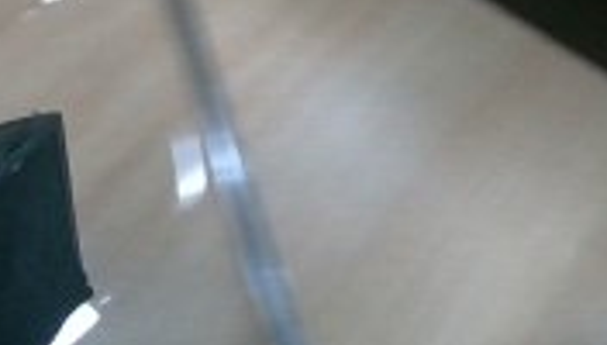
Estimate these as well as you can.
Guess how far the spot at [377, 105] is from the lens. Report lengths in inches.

about 5.9 in

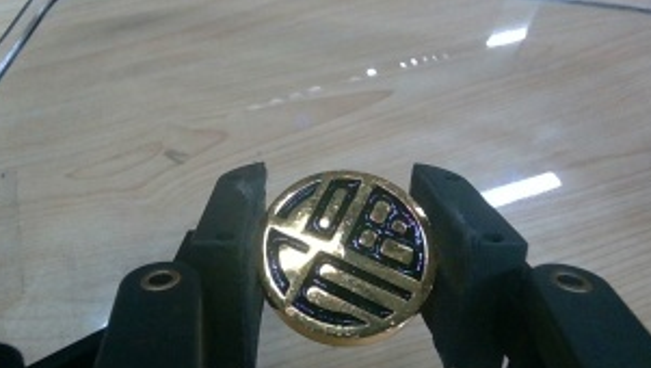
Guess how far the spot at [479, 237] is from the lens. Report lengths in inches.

about 3.1 in

